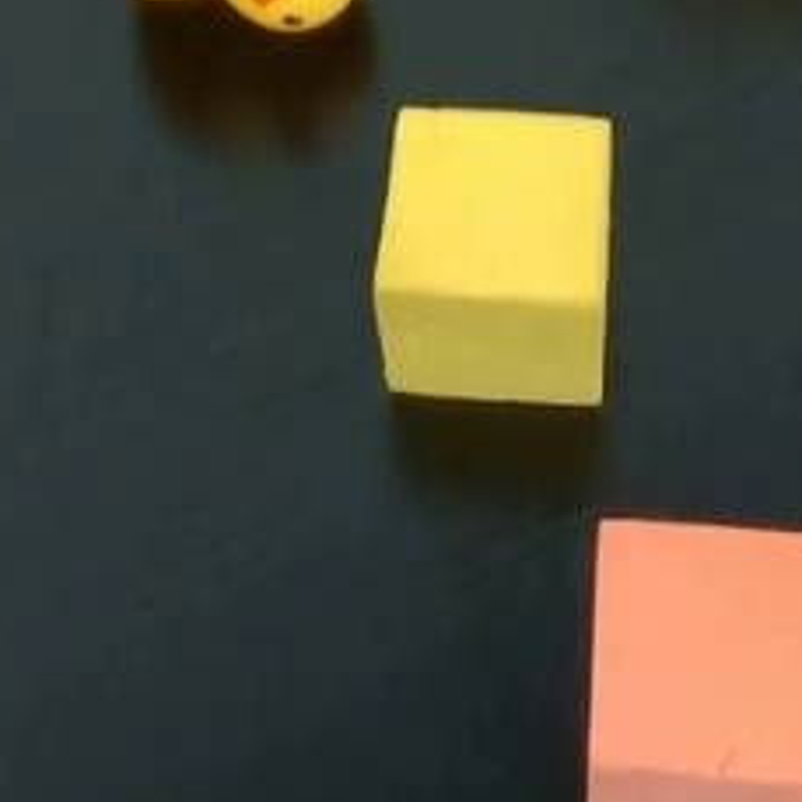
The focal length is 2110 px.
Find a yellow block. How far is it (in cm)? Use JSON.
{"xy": [495, 215], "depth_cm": 35.3}
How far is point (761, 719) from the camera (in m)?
0.30
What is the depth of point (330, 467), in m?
0.37
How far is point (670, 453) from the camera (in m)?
0.36
